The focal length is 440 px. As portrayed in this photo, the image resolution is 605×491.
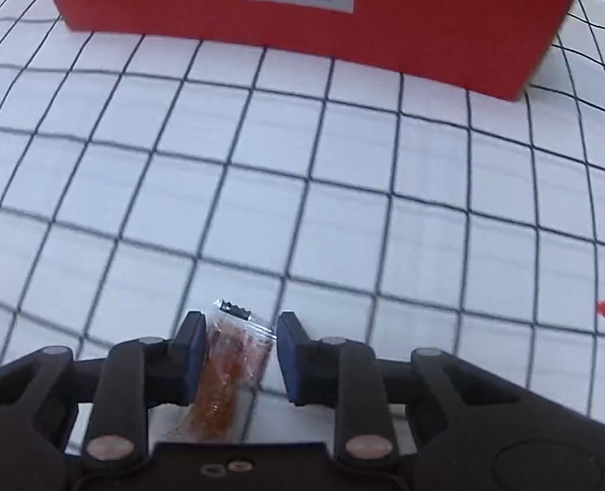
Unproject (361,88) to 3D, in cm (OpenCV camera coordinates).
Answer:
(3.2, -8.0, 21.6)

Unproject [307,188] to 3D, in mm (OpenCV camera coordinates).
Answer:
(2, -25, 195)

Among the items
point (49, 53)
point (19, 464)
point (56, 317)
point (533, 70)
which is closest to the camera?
point (19, 464)

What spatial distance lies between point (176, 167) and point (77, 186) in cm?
5.1

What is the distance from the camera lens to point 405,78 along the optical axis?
0.721 feet

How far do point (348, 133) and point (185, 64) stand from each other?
98 mm

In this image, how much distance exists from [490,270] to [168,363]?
146 mm

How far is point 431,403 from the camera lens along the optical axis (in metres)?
0.077

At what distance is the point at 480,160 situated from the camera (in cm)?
20.3

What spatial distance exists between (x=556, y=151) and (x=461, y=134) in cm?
5.9

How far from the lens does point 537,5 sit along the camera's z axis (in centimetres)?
15.1

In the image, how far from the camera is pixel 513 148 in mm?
207

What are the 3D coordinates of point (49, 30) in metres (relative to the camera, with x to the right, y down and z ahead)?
(-0.166, -0.144, 0.233)

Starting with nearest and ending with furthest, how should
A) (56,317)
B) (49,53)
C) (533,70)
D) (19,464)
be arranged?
(19,464), (56,317), (533,70), (49,53)

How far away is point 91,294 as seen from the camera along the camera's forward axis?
0.174 m

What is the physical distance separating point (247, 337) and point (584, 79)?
10.17 inches

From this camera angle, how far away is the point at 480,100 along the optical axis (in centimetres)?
21.7

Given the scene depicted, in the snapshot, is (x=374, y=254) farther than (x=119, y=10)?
No

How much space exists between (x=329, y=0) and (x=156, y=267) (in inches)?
5.71

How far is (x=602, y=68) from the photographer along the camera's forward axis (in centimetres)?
23.5

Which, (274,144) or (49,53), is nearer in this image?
(274,144)

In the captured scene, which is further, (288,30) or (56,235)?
(288,30)

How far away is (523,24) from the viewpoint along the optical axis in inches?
6.47
